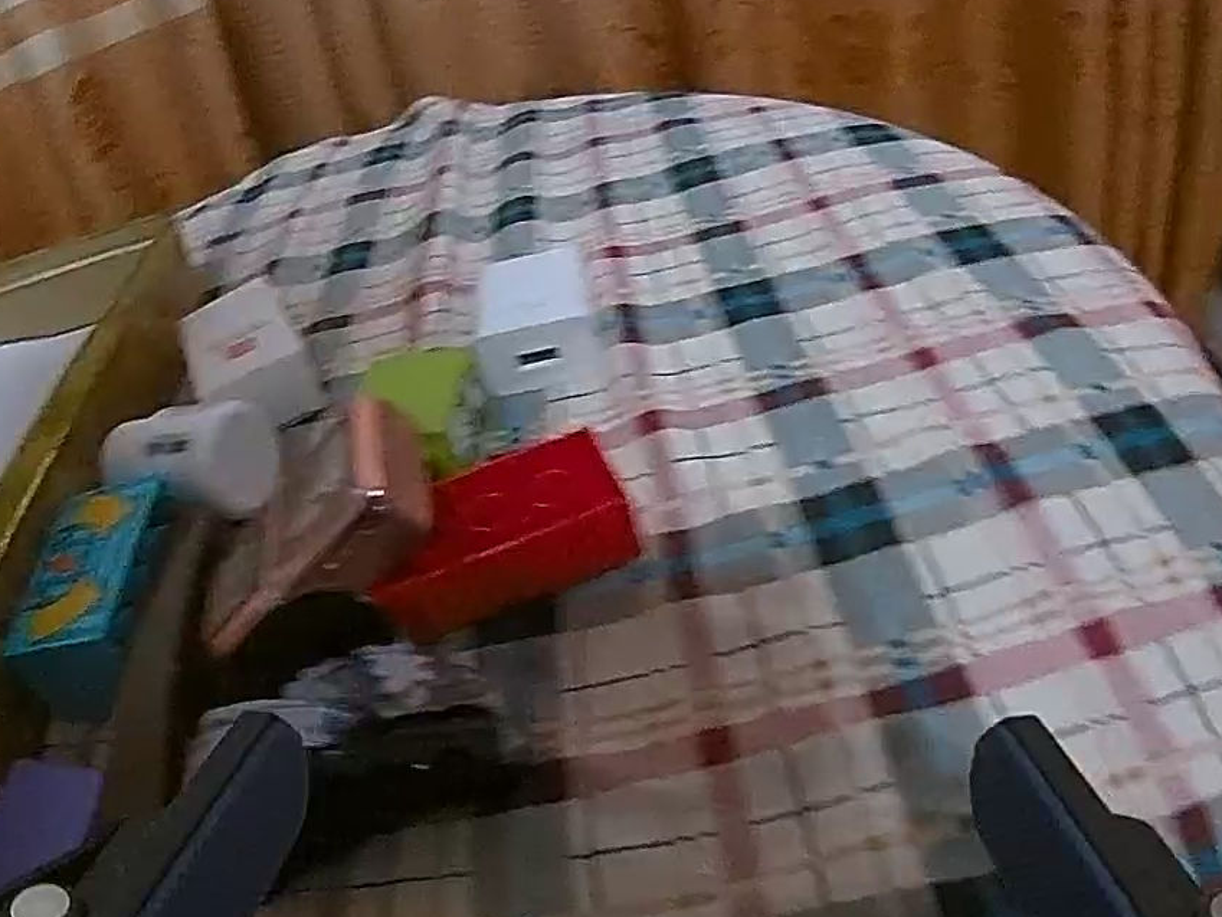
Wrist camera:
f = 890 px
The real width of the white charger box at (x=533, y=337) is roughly 36 mm.
